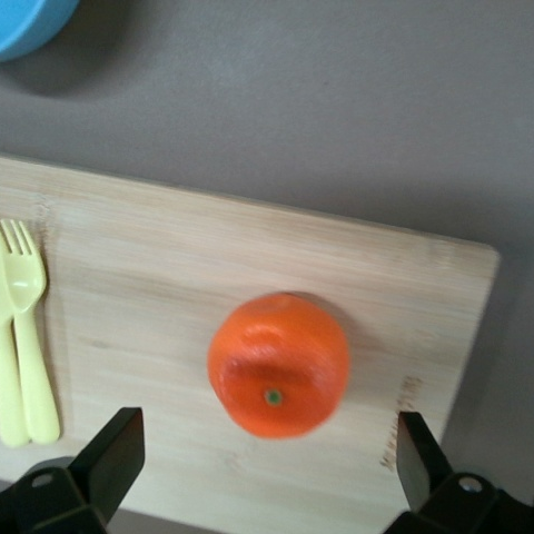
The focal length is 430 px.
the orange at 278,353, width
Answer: around 7.1cm
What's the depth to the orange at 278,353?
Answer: around 20.7cm
